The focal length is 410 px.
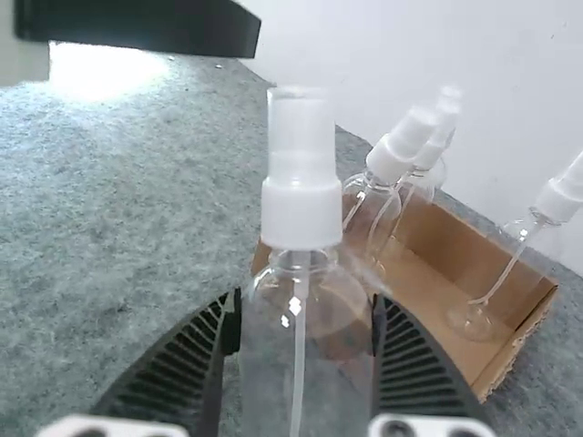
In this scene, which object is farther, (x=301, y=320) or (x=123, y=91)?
(x=123, y=91)

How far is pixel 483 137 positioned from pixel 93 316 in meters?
0.419

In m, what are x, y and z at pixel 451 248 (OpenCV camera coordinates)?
(0.125, 0.024, 0.340)

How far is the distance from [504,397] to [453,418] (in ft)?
0.703

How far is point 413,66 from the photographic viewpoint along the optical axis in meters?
0.493

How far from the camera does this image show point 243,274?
0.919 feet

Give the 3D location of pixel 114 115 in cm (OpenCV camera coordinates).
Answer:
(-17.4, -9.8, 38.8)

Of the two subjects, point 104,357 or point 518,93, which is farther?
point 518,93

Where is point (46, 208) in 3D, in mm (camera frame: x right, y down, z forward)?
(-172, -8, 281)

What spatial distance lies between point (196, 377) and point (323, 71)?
537 millimetres

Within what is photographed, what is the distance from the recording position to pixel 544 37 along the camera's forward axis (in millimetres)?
397

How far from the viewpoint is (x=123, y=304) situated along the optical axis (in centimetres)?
23.9

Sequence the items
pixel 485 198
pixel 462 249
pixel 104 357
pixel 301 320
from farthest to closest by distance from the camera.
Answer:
1. pixel 485 198
2. pixel 462 249
3. pixel 104 357
4. pixel 301 320

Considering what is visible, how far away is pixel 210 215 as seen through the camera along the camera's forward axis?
12.54 inches

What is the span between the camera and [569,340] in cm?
31.2

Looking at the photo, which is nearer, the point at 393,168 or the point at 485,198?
the point at 393,168

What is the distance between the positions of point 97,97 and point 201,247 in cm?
22.0

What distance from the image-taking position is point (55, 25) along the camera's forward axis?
3.21 inches

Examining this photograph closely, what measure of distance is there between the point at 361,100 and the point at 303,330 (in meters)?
0.476

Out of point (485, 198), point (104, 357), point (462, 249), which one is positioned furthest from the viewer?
point (485, 198)

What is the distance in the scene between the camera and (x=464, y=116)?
0.466 metres

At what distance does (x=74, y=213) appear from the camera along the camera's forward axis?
0.283 metres
